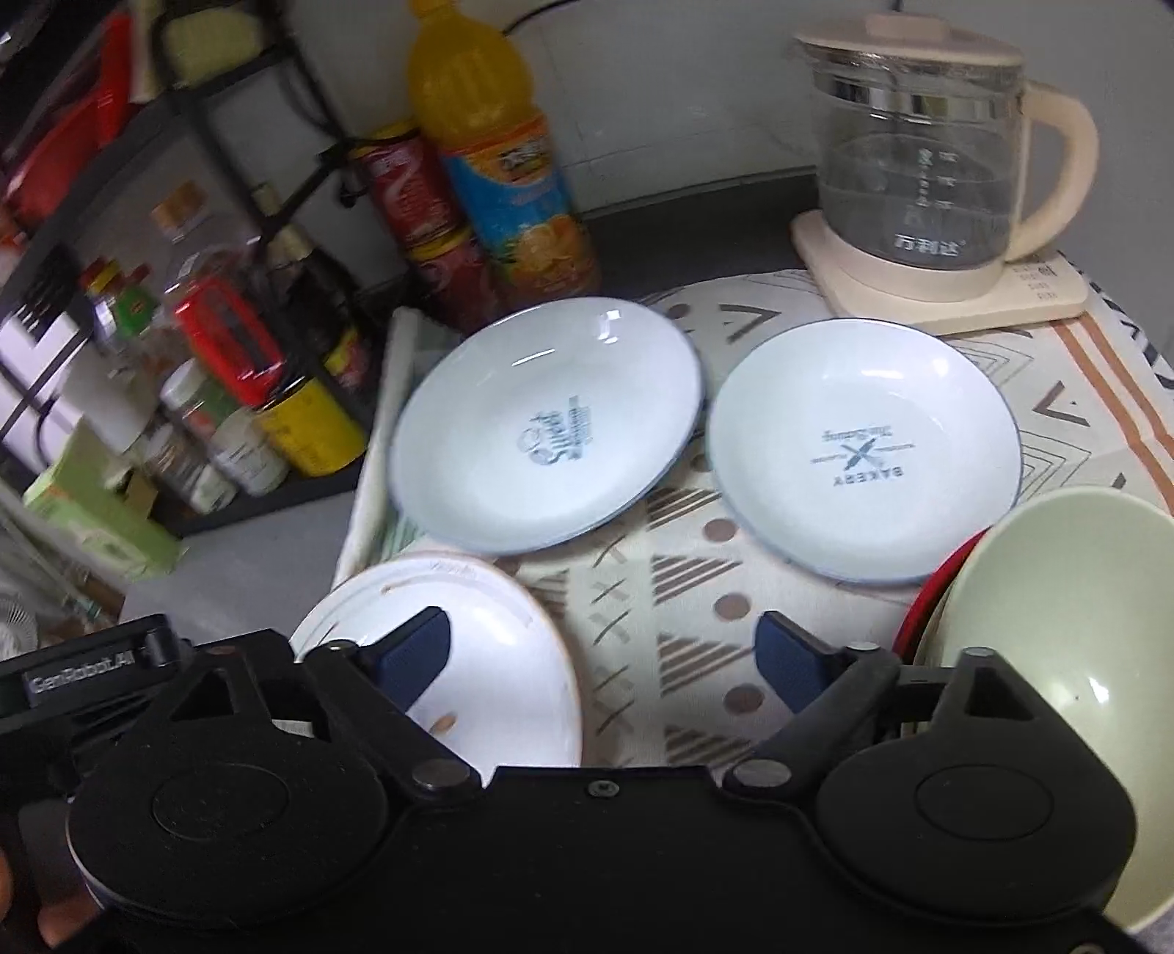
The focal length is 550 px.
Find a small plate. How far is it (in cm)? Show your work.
Location: (564, 409)
Endpoints: (397, 503), (691, 346)
Size in the image = sqrt((691 - 397)**2 + (503 - 346)**2) = 333 px
Physical size ~ 19.7 cm
Depth = focal length * physical size / size in the image = 550 * 19.7 / 333 = 32.5 cm
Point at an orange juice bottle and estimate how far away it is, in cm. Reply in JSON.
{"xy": [470, 87], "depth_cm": 26.9}
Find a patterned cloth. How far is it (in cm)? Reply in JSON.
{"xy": [658, 597], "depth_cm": 26.7}
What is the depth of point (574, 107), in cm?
35.6
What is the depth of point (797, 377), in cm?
30.3
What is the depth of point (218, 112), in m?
0.284
